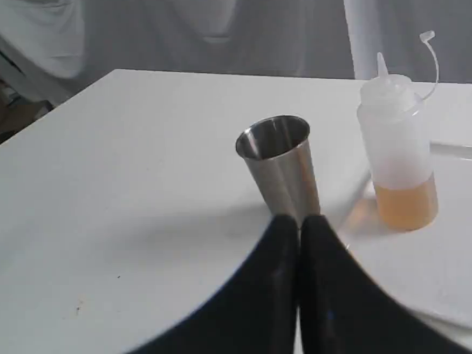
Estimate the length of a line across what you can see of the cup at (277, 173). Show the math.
Real size ~ 7.2 cm
Opposite edges: (257, 185), (311, 155)
Apparent size = sqrt((311 - 257)**2 + (185 - 155)**2) = 62 px
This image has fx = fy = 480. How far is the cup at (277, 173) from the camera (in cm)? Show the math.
Distance from the camera = focal length * real size / apparent size = 480 * 7.2 / 62 = 55.7 cm
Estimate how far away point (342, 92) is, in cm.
90.8
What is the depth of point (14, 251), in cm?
69.1
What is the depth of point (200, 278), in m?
0.58
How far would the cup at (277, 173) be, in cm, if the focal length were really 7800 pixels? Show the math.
Distance from the camera = focal length * real size / apparent size = 7800 * 7.2 / 62 = 905.8 cm
